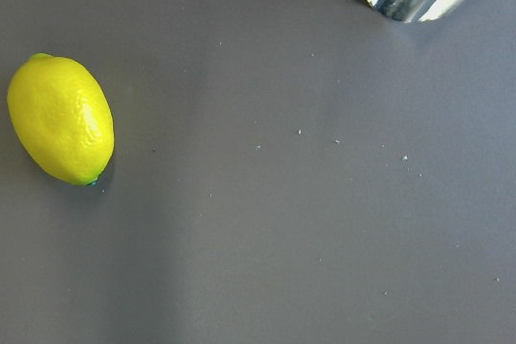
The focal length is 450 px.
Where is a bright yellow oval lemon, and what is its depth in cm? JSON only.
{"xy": [61, 118], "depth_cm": 28.3}
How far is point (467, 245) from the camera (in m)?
0.349
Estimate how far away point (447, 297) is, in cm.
35.6
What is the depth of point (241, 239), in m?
0.354
